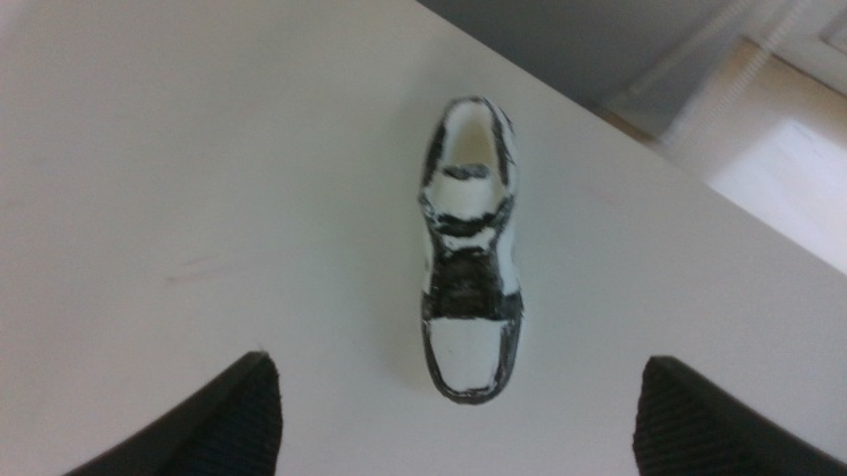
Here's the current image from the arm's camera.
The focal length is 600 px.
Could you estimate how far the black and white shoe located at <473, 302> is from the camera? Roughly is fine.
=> Its depth is about 30 cm.
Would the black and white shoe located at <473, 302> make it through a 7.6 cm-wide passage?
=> Yes
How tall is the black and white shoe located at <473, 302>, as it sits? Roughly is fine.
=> It's 7 cm tall.
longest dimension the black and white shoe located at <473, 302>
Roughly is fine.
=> 16 cm or so.
